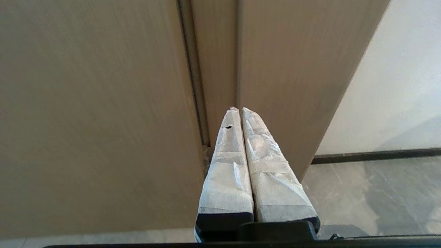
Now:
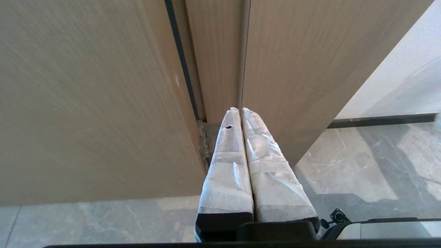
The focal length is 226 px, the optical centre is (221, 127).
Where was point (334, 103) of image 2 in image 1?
[316, 126]
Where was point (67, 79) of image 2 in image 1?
[113, 93]
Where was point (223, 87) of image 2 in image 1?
[224, 111]
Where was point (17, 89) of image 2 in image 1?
[76, 101]
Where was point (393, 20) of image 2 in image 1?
[343, 57]
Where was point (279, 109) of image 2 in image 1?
[270, 131]
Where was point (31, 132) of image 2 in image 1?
[71, 142]
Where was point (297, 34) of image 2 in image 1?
[276, 67]
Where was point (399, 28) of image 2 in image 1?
[349, 63]
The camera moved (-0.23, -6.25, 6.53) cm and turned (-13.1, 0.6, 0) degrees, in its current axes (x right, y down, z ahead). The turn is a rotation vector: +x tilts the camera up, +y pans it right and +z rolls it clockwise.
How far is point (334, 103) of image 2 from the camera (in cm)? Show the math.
In image 1: (316, 126)
Lens distortion: small
Without the rotation = (316, 126) rotated by (13.1, -0.6, 0) degrees = (316, 73)
Shift in y = 73 - 103 = -30 px
Pixels from centre = 73 - 127 = -54 px
Depth = (focal length * move down - pixels from centre * move ahead) / shift = (226 * (-6.25) - (-54) * 6.53) / (-30) = (-1412.5 - (-352.62)) / (-30) = -1059.88 / (-30) = 35.3 cm
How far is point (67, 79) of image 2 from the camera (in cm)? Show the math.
In image 1: (113, 93)
Lens distortion: small
Without the rotation = (113, 93) rotated by (13.1, -0.6, 0) degrees = (103, 37)
Shift in y = 37 - 79 = -42 px
Pixels from centre = 37 - 127 = -90 px
Depth = (focal length * move down - pixels from centre * move ahead) / shift = (226 * (-6.25) - (-90) * 6.53) / (-42) = (-1412.5 - (-587.7)) / (-42) = -824.8 / (-42) = 19.6 cm
